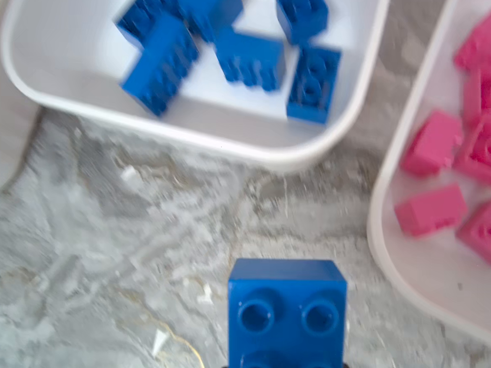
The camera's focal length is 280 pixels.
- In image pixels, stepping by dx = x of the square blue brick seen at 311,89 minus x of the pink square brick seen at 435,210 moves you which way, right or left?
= left
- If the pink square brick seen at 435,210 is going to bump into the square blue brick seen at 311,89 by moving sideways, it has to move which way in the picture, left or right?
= left
